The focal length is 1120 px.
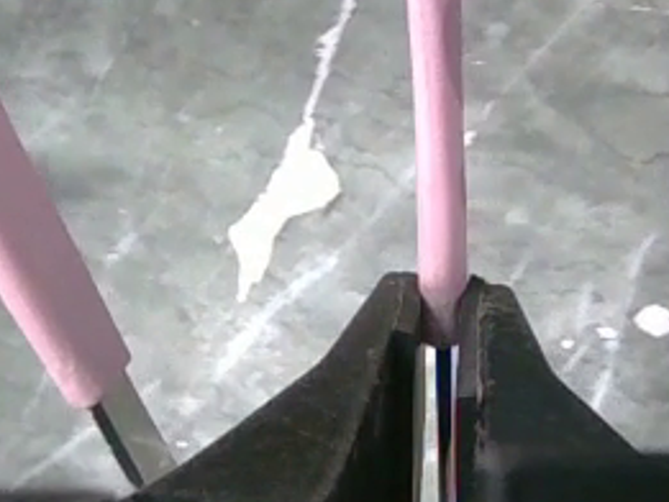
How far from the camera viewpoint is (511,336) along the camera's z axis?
12.2 cm

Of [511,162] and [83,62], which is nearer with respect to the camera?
[511,162]

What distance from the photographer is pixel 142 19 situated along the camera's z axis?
25.4cm

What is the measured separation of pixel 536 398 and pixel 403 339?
2.2 cm

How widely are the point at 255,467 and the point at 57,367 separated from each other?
0.063 metres

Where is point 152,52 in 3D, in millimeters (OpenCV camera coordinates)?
(-40, -45, 253)

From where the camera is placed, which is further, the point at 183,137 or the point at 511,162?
the point at 183,137

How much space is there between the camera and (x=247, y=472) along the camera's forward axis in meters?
0.087

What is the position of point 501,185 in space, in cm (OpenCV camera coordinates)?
(3.3, -1.3, 21.9)

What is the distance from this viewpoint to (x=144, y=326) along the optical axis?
259 mm

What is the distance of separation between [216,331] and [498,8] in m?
0.093

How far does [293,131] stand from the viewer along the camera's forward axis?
239mm

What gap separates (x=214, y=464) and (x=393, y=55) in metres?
0.150

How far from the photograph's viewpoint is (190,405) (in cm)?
25.4

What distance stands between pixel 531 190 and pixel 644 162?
23 millimetres

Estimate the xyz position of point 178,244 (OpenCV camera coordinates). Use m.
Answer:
(-0.033, -0.002, 0.253)

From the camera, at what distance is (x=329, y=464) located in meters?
0.088

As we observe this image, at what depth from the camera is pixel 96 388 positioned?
14.6 centimetres

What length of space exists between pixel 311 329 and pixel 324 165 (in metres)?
0.035

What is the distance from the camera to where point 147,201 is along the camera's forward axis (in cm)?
25.6
